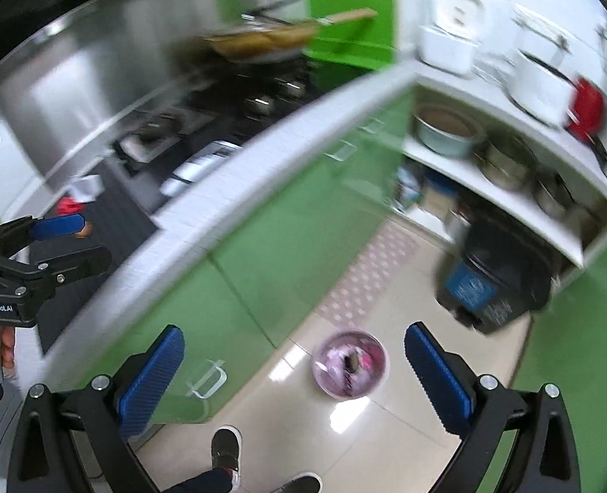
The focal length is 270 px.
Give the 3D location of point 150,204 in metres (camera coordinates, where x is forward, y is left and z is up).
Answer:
(0.377, 0.248, 0.069)

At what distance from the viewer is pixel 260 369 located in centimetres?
95.2

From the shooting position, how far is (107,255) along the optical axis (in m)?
0.135

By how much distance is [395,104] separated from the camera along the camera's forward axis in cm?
64.1

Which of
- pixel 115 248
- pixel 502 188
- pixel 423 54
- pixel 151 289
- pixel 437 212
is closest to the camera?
pixel 151 289

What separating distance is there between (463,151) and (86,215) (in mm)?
1217

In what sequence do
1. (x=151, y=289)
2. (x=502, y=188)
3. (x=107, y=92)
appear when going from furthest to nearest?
(x=502, y=188) → (x=107, y=92) → (x=151, y=289)

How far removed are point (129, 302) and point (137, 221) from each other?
0.472 feet

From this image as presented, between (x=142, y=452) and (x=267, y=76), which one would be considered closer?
(x=267, y=76)

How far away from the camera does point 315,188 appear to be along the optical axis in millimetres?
542

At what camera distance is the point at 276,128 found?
471 mm

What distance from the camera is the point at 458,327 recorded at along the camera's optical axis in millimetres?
970

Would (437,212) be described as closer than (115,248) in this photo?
No

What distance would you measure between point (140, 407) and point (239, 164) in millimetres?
404

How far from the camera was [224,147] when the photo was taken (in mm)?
440

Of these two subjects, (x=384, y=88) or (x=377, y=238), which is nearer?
(x=384, y=88)

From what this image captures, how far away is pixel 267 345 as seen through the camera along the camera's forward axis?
0.845 m

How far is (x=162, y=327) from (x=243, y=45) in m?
0.647

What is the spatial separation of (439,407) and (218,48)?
0.802 m

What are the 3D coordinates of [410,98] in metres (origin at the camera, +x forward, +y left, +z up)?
(0.721, -0.354, 0.486)

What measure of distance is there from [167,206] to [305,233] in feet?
1.075

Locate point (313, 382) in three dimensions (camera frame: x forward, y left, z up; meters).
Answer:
(0.914, -0.042, -0.515)

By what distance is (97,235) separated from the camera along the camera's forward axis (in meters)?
0.359
